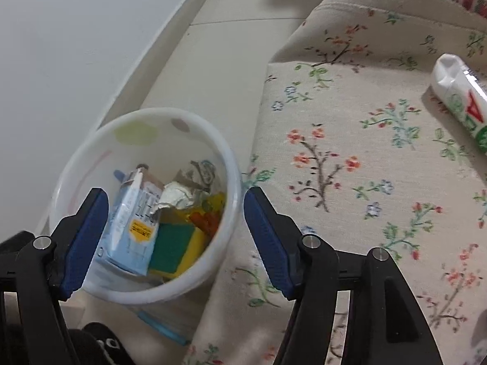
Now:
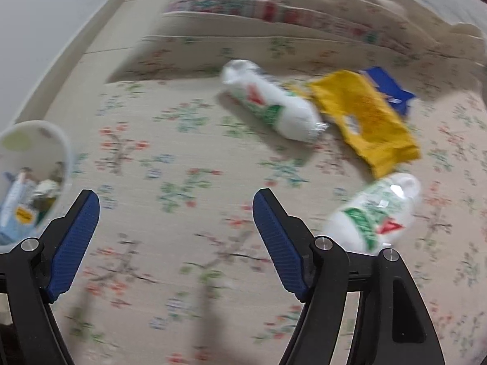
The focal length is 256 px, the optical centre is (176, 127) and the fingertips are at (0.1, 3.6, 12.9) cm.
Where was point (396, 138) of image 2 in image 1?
out of view
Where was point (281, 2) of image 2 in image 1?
out of view
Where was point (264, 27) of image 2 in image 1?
[464, 16]
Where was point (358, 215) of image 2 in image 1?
out of view
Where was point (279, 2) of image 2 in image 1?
out of view
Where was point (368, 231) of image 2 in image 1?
out of view
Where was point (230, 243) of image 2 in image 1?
[443, 303]
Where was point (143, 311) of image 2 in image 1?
out of view
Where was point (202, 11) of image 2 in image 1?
out of view
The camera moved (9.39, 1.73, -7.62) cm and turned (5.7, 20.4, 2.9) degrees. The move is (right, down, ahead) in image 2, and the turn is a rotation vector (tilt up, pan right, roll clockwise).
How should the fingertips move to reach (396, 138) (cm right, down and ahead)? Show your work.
Same point in image 1: out of view, so can't triangulate
Estimated depth ≈ 16.7 cm
Right of the camera ≈ 19.9 cm
Down from the camera ≈ 1.0 cm
From the fingertips = (right, down, depth) − fingertips = (19.9, 1.0, 16.7) − (0.1, 3.6, 12.9) = (19.8, -2.6, 3.8) cm
Is that point where the fingertips would close? no
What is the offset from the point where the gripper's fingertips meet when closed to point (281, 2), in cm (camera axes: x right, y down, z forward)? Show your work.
Same point in image 1: out of view, so can't triangulate
Estimated depth ≈ 23.2 cm
Right of the camera ≈ 11.2 cm
Down from the camera ≈ -13.3 cm
From the fingertips = (right, down, depth) − fingertips = (11.2, -13.3, 23.2) − (0.1, 3.6, 12.9) = (11.1, -16.9, 10.3) cm
Is that point where the fingertips would close? no
